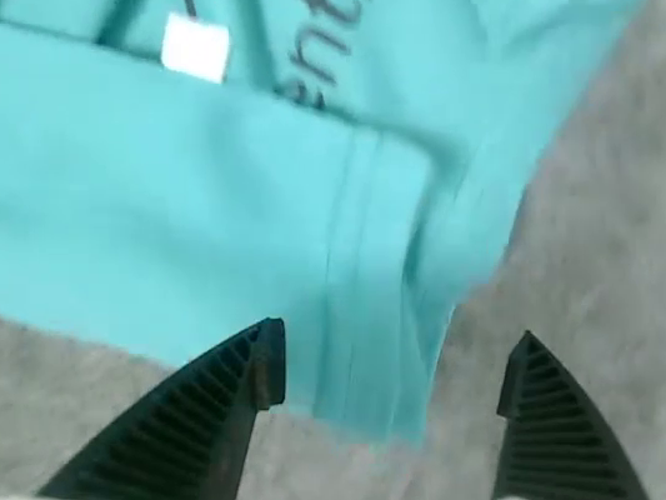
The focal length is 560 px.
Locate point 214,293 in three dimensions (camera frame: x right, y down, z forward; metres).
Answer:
(-0.031, 0.011, 0.148)

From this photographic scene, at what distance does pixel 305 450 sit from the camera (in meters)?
0.180

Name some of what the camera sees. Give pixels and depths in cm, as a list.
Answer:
- small white label (194, 46): 13.7 cm

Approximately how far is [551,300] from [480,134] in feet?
0.191

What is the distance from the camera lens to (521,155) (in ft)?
0.506

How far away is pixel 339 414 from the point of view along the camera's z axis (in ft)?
0.557

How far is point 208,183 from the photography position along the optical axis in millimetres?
141

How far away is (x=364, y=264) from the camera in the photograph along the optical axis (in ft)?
0.492

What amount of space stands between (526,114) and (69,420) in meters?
0.158

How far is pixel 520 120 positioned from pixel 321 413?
10.1cm

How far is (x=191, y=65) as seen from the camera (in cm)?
13.9

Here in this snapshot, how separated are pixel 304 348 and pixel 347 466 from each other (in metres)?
0.051

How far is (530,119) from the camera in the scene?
15.2cm

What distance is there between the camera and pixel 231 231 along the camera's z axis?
0.145m

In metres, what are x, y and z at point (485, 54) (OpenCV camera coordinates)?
(0.039, -0.050, 0.145)

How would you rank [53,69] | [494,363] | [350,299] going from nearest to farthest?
[53,69] < [350,299] < [494,363]

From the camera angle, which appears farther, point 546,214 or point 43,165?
point 546,214

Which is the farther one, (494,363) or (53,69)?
(494,363)
